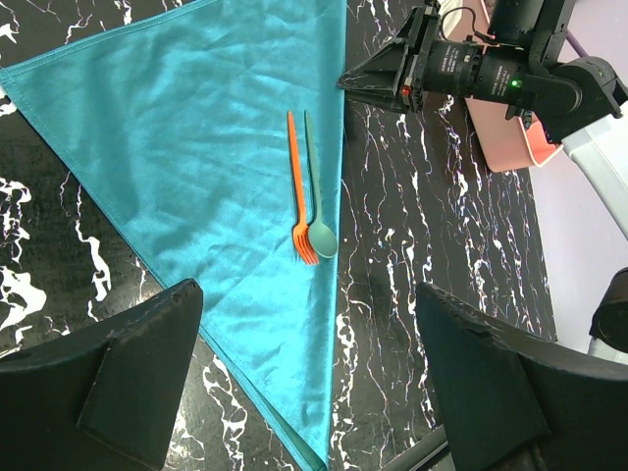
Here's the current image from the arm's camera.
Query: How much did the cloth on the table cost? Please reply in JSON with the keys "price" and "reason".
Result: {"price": null, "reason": "The photo doesn't show what the cloth cost, so I can't tell."}
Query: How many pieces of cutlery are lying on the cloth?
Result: There are two pieces of cutlery lying on the cloth.
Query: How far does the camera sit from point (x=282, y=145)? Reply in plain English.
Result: The scene depth at point (x=282, y=145) is 43.2cm.
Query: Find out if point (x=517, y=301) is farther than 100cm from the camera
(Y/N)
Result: N
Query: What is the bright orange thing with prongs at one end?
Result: It is a fork.
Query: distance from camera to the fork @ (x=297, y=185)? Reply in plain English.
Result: The distance from the camera to the fork @ (x=297, y=185) comes out to 43.6cm.
